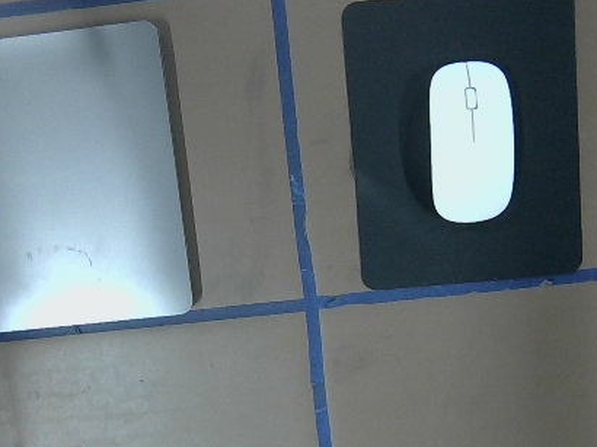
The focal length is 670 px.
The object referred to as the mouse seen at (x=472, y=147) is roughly 4 in long.
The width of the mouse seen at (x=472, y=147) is 2 in.
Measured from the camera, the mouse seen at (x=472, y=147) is 19 in away.
